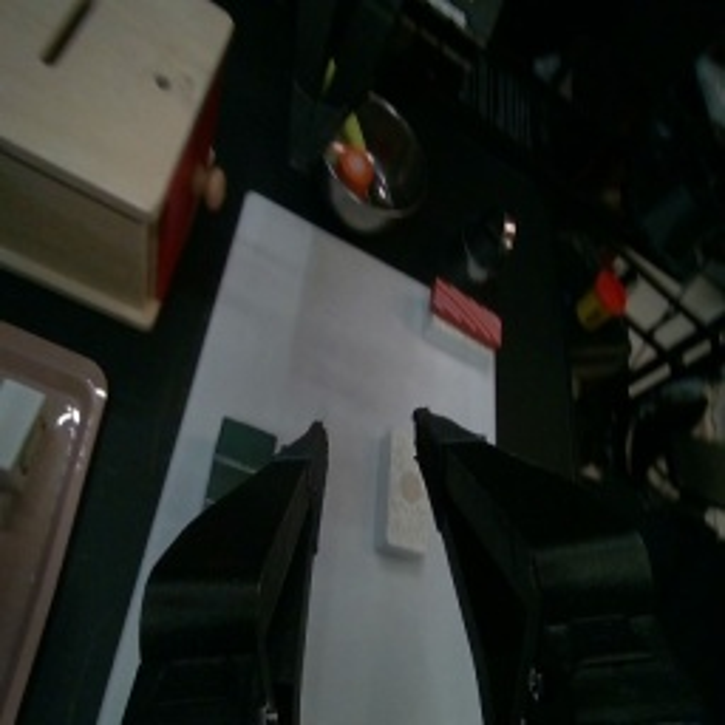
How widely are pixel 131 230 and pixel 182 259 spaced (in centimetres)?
9.5

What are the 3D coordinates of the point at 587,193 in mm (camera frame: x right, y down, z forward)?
(330, -183, 621)

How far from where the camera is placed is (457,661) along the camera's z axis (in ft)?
1.08

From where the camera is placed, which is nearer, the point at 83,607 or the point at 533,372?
the point at 83,607

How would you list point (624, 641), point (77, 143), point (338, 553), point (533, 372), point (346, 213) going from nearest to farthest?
point (624, 641) → point (77, 143) → point (338, 553) → point (346, 213) → point (533, 372)

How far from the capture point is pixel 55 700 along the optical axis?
23.5 centimetres

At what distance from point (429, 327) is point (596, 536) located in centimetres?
34.2

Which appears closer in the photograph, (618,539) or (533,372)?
(618,539)

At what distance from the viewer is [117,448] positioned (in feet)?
0.94

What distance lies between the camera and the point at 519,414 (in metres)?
0.44

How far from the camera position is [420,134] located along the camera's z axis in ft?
1.70

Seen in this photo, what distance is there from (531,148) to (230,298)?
18.07 inches

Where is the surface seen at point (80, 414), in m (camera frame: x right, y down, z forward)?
(-0.176, 0.023, 0.281)

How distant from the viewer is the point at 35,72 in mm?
232

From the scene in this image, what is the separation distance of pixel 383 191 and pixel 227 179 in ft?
0.50

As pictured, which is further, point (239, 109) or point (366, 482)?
point (239, 109)

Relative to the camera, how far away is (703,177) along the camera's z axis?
58.6cm

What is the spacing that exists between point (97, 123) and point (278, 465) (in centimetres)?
21.2

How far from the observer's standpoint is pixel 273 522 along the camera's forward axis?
3.39 inches

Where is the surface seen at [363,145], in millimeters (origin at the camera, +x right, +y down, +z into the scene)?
(9, -160, 426)

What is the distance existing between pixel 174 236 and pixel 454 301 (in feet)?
0.80

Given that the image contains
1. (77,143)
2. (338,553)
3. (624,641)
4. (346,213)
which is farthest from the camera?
(346,213)

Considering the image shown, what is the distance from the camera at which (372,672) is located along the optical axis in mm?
304
